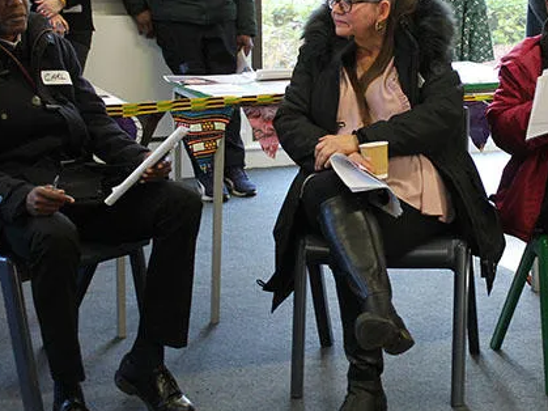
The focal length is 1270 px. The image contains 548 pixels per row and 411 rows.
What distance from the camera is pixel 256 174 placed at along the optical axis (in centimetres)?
609

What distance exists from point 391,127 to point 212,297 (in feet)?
3.21

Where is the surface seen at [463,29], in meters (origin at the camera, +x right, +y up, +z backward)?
(0.91, 0.84, -6.04)

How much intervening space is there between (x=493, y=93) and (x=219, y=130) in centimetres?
82

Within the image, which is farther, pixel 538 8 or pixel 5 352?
pixel 538 8

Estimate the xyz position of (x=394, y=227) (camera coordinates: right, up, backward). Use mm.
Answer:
(289, -52, -3050)

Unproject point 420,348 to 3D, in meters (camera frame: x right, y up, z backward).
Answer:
(0.41, -0.40, -3.55)

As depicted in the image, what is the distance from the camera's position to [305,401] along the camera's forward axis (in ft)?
10.5

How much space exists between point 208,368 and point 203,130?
0.74 metres

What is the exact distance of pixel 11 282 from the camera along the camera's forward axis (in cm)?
300

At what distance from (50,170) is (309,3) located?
11.6 feet

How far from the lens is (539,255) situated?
320cm

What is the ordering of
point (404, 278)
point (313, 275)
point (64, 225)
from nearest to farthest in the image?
1. point (64, 225)
2. point (313, 275)
3. point (404, 278)

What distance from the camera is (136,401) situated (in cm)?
319

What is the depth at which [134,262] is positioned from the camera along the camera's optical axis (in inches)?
136

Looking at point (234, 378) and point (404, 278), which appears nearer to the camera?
point (234, 378)

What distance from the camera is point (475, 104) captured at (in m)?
4.00

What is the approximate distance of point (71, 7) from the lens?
5429mm

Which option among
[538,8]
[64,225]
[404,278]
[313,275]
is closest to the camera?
[64,225]

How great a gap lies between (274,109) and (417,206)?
88 cm

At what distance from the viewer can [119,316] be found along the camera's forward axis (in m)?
3.71

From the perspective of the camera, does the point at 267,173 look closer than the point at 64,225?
No

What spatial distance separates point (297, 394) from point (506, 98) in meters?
0.94
